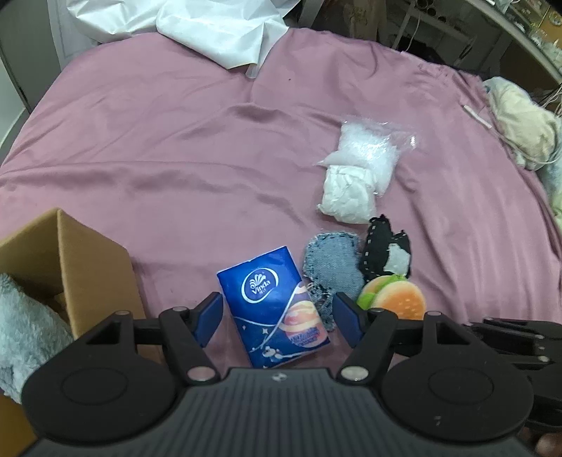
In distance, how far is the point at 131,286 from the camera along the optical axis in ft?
0.51

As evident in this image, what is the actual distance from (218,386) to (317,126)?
268 mm

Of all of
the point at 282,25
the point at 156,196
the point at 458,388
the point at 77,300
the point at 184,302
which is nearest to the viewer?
the point at 458,388

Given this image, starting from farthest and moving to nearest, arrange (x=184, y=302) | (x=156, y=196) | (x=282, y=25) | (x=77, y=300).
(x=282, y=25) > (x=156, y=196) > (x=184, y=302) > (x=77, y=300)

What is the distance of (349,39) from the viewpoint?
14.48 inches

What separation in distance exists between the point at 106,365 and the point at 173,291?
13.4 cm

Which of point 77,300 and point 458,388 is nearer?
point 458,388

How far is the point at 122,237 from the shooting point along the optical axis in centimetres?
19.4

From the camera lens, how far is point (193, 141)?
0.24 m

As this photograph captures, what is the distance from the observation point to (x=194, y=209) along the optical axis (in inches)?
8.25

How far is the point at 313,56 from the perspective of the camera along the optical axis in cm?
32.8

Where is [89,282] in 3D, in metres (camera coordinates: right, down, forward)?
(-0.097, 0.024, 0.107)

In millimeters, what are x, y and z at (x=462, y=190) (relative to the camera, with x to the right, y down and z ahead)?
(221, -53, 257)

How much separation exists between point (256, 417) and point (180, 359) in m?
0.03

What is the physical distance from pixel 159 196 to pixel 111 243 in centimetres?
7.5

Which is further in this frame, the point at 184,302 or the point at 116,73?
the point at 116,73

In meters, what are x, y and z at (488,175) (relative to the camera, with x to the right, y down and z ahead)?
(0.309, -0.087, 0.288)

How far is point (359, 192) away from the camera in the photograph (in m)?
0.19

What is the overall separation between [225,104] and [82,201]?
18.6 centimetres

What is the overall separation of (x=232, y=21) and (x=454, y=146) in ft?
1.50

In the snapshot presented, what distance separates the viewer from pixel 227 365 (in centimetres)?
16.5

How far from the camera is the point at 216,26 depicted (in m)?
0.34

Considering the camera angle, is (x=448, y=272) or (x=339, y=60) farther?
(x=339, y=60)
